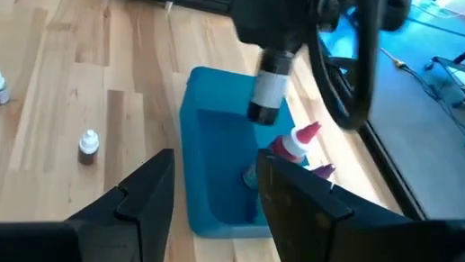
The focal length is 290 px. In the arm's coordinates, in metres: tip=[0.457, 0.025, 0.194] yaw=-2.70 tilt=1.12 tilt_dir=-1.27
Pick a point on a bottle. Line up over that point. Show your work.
Bottle: pixel (267, 90)
Going straight down, the gripper lands: below the picture
Offset right in the picture ≈ 0.100 m
Offset up in the picture ≈ 0.162 m
Picture right, in the arm's axes = (cos(yaw), sin(yaw)) = (cos(-2.70), sin(-2.70)) = (-0.904, -0.427)
Picture up, in the arm's axes = (-sin(yaw), cos(yaw)) = (0.427, -0.904)
Move = offset right * picture right + offset up * picture up = 0.100 * (-0.904, -0.427) + 0.162 * (0.427, -0.904) = (-0.021, -0.189) m
New position = tip + move = (0.457, 0.025) + (-0.021, -0.189) = (0.436, -0.164) m
Length of the move = sqrt((-0.021)^2 + (-0.189)^2) = 0.190 m
Lined up to begin with (within 0.02 m)? 0.190 >= 0.02, so no
